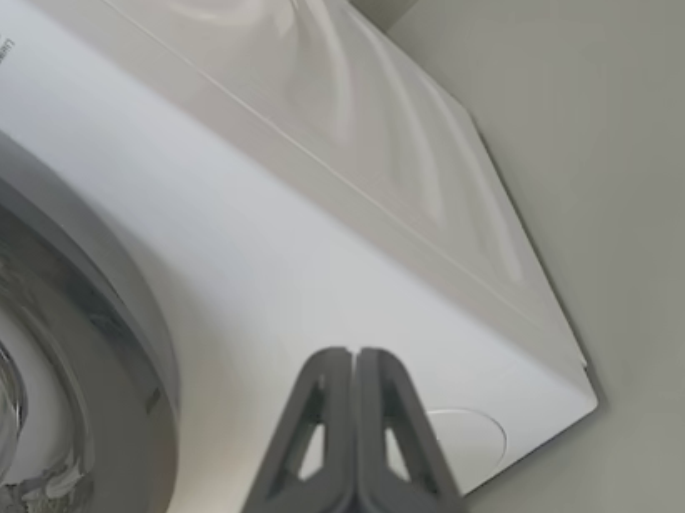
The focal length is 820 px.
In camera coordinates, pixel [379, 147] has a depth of 518 mm.
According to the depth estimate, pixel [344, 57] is 586 mm from the camera.
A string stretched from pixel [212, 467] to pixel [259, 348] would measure 112 mm.
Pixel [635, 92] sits 679 mm from the camera.
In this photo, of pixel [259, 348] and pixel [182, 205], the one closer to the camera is pixel [182, 205].
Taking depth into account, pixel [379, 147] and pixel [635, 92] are 282 mm apart.
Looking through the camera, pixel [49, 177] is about 369 mm away.
